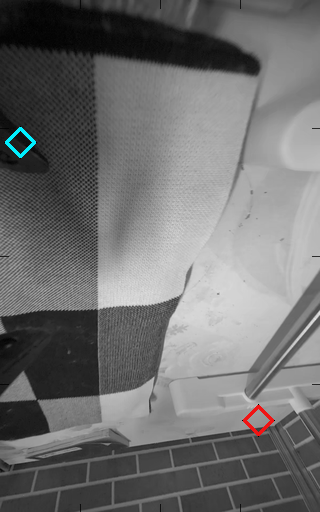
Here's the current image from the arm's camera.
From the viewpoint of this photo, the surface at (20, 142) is 7cm away.
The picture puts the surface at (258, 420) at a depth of 51cm.
